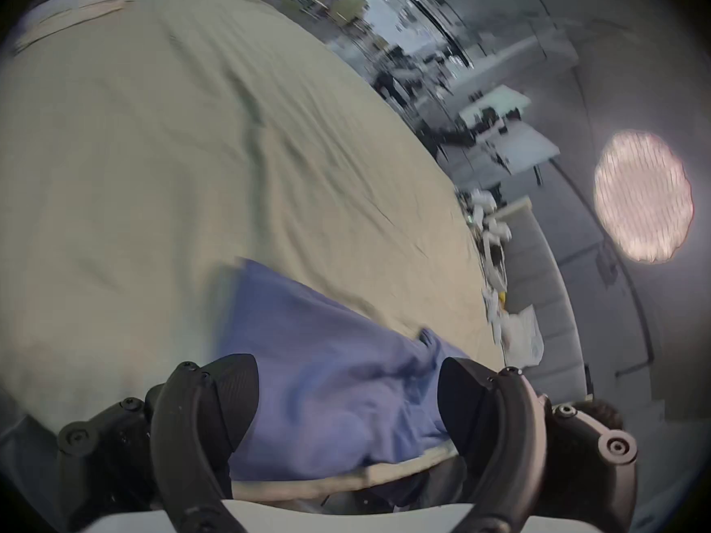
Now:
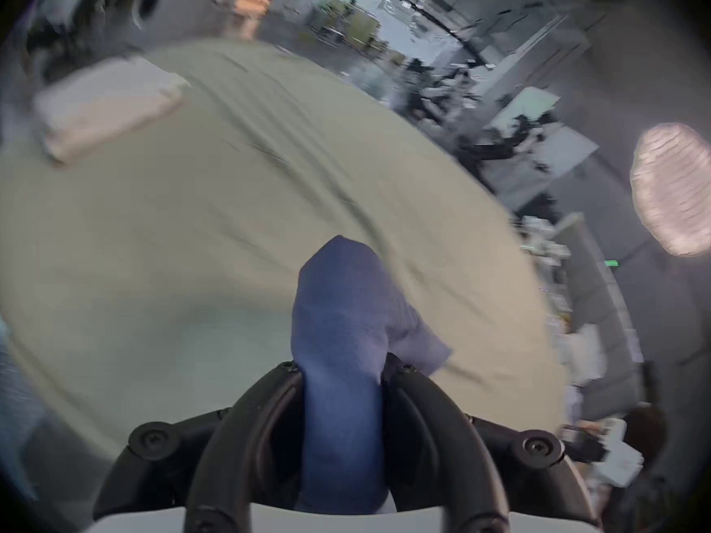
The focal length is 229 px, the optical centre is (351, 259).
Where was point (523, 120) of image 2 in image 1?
[490, 112]
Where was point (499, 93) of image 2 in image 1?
[472, 89]
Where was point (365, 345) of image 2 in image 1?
moved
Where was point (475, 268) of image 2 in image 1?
[394, 194]
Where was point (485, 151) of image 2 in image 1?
[447, 137]
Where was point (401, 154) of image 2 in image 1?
[333, 82]
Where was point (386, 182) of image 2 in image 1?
[298, 88]
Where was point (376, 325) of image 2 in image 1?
moved
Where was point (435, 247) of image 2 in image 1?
[338, 150]
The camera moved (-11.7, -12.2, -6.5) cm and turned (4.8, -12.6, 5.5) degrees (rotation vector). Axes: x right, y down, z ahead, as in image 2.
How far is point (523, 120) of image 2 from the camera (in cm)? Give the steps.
Match in image 1: (490, 112)
Lens distortion: too large to triangulate
Depth ≈ 189.7 cm
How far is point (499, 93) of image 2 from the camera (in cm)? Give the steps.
Match in image 1: (472, 89)
Lens distortion: too large to triangulate
Depth ≈ 368.8 cm
